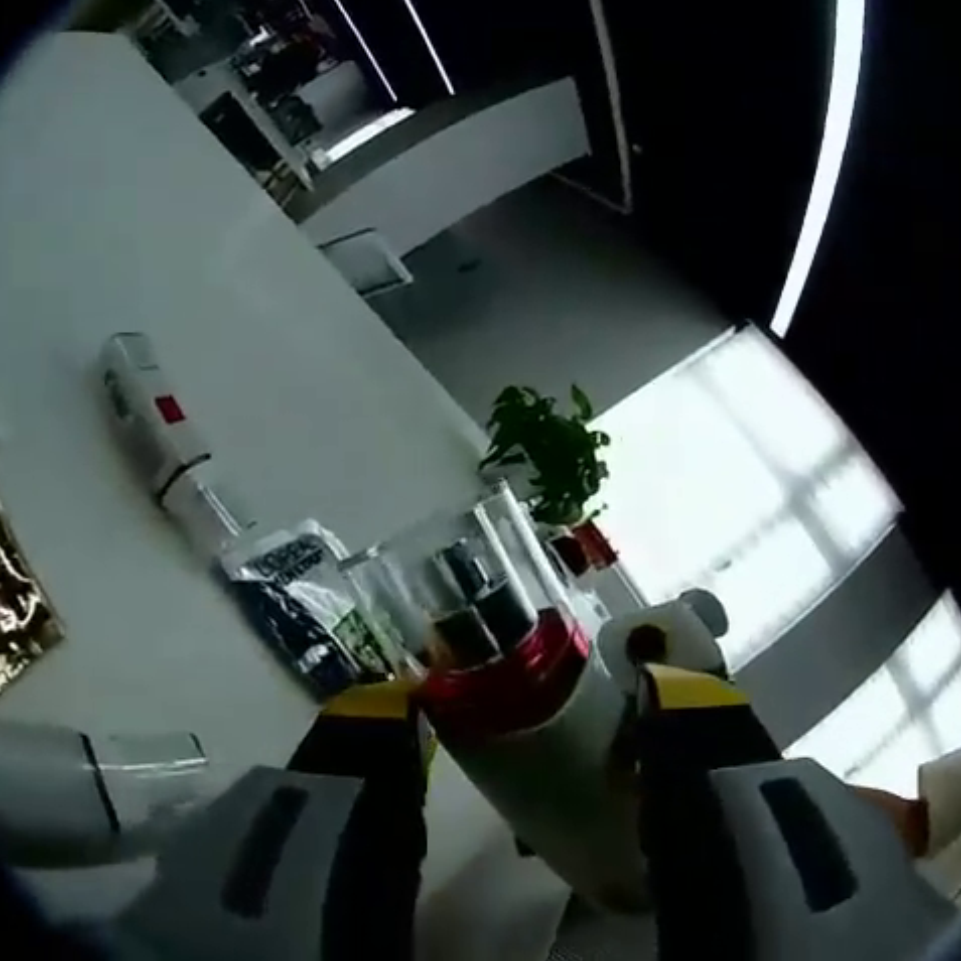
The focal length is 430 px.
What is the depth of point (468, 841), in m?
0.172
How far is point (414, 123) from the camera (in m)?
2.034
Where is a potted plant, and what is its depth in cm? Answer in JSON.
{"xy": [548, 444], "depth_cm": 100.0}
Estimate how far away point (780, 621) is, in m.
2.112
